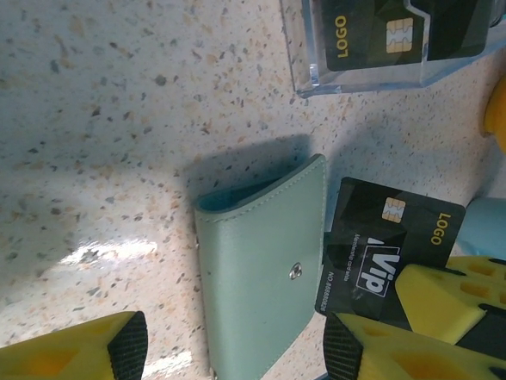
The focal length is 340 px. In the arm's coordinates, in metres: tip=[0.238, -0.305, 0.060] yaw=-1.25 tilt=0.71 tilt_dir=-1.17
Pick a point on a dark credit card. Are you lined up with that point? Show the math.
Dark credit card: pixel (385, 249)
Where the gripper would land, going straight down: (152, 256)
Error right in the picture ≈ 0.102 m
Error up in the picture ≈ -0.017 m, ignoring height (the point only appears above the landing spot because of the viewpoint)
Picture right, in the arm's axes = (cos(yaw), sin(yaw)) = (cos(-1.25), sin(-1.25)) = (0.315, -0.949)
Picture up, in the arm's axes = (-sin(yaw), cos(yaw)) = (0.949, 0.315)
Move = error right · picture right + error up · picture up = 0.102 · (0.315, -0.949) + (-0.017) · (0.949, 0.315) = (0.016, -0.102) m
Target = tip + move = (0.238, -0.305) + (0.016, -0.102) = (0.254, -0.407) m
Length of the move = √(0.016² + (-0.102)²) = 0.103 m
Lined up (within 0.02 m)? 0.103 ≥ 0.02, so no
